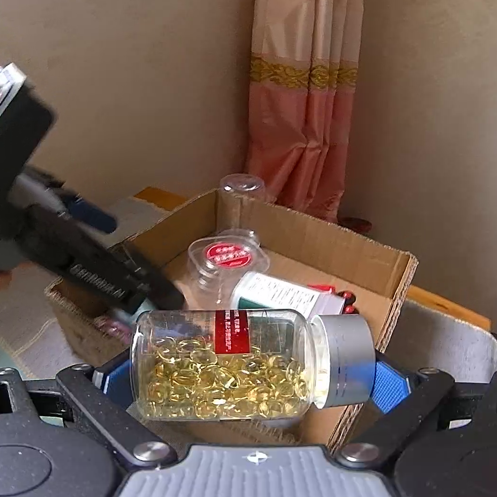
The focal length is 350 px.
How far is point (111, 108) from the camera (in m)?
0.49
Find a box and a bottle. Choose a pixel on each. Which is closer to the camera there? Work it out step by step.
Box: pixel (310, 251), depth ≈ 40.4 cm
Bottle: pixel (198, 364), depth ≈ 11.2 cm
Comparison: 11.2 < 40.4
Answer: bottle
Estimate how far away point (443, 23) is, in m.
0.67
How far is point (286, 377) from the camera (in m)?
0.12
